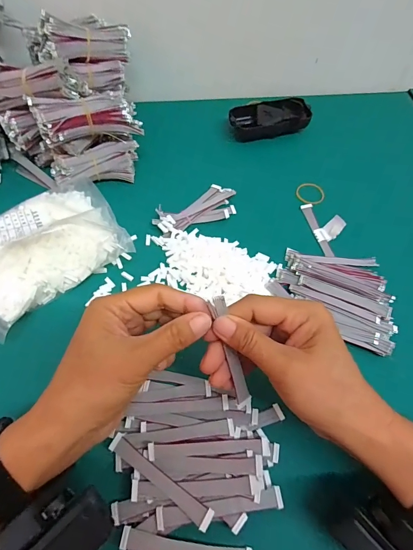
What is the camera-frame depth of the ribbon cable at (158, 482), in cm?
24.1
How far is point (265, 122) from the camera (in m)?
0.450
